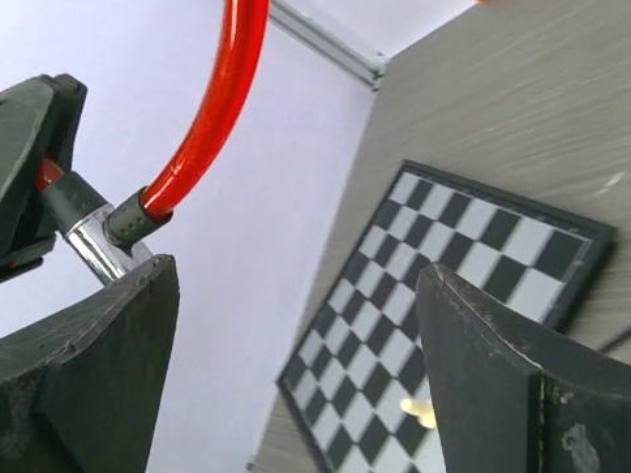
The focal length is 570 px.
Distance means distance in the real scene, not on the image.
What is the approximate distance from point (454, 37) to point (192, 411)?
2.005 feet

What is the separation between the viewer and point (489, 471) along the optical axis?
3.70 inches

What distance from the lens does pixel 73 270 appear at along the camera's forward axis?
70.4 centimetres

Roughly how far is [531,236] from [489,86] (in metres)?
0.25

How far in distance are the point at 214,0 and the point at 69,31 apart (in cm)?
22.7

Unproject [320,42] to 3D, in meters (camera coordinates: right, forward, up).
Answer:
(0.007, 0.916, 0.320)

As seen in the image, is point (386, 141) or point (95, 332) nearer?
point (95, 332)

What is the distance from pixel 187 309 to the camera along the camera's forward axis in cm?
77.1

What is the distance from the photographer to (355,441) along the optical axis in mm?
521

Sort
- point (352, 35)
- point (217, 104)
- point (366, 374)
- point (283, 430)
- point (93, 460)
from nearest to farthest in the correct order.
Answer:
point (93, 460) → point (217, 104) → point (366, 374) → point (283, 430) → point (352, 35)

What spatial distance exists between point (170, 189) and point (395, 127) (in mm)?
609

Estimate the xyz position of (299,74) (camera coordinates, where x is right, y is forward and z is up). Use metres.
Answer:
(-0.027, 0.910, 0.264)

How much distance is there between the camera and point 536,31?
59.9 centimetres

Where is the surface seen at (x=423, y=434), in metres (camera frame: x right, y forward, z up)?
(0.085, 0.455, -0.157)

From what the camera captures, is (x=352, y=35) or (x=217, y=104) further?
(x=352, y=35)

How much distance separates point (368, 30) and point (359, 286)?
18.17 inches

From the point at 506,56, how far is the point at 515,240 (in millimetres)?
266

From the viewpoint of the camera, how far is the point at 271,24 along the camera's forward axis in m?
0.90

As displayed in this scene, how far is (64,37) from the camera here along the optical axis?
0.73 metres

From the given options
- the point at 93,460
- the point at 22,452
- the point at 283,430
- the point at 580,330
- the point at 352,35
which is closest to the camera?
the point at 22,452

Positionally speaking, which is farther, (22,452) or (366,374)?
(366,374)

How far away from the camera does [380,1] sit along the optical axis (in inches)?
32.45

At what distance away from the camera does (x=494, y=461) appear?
3.62 inches
